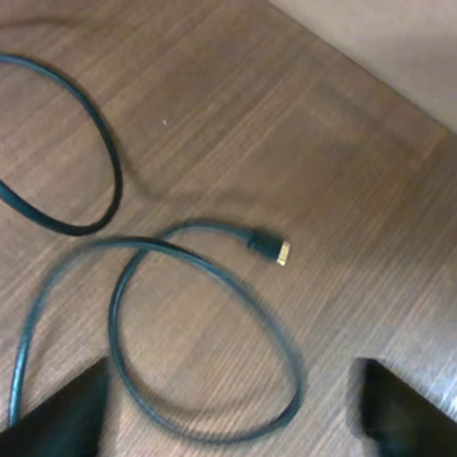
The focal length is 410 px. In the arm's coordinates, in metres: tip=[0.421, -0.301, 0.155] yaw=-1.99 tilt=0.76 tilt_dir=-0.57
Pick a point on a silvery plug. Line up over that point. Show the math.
Silvery plug: at (276, 249)
Going straight down, the gripper lands at: (203, 368)
Offset right in the image: about 0.045 m
Offset up in the image: about 0.076 m
Image right, in the arm's axes = (cos(yaw), sin(yaw)) = (cos(-1.99), sin(-1.99)) = (-0.407, -0.913)
Image up, in the arm's axes = (-sin(yaw), cos(yaw)) = (0.913, -0.407)
Move = offset right * image right + offset up * image up = 0.045 * (-0.407, -0.913) + 0.076 * (0.913, -0.407) = (0.051, -0.072) m
Target = tip + move = (0.421, -0.301) + (0.051, -0.072) = (0.472, -0.373) m
Length of the move = sqrt(0.051^2 + (-0.072)^2) = 0.088 m
Already lined up (within 0.02 m)? 0.088 >= 0.02, so no
